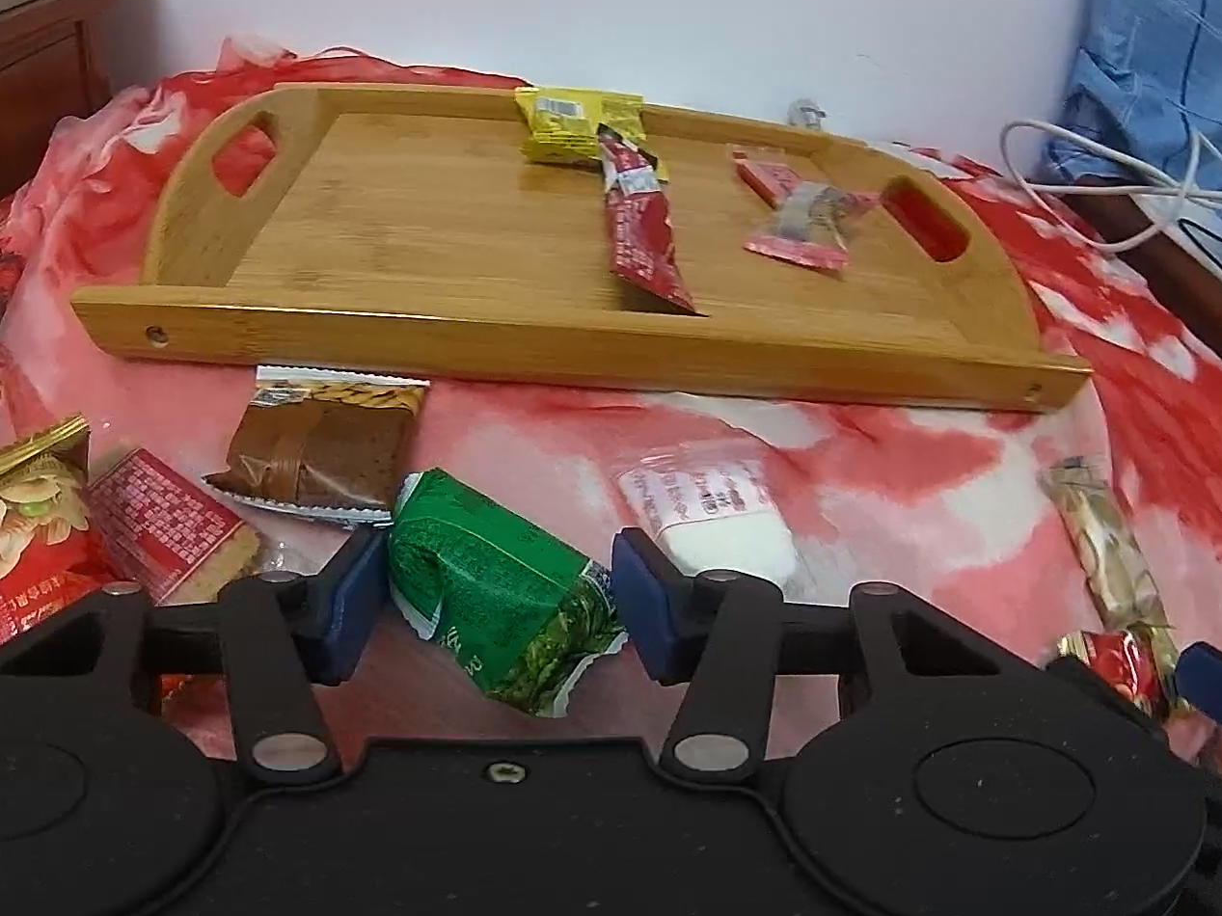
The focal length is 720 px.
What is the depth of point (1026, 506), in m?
0.20
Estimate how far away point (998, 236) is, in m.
0.40
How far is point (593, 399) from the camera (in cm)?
22.2
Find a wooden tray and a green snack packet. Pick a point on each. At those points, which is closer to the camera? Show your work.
Wooden tray: at (399, 238), depth ≈ 28.5 cm
Green snack packet: at (490, 586), depth ≈ 13.1 cm
Depths: 13.1 < 28.5
Answer: green snack packet
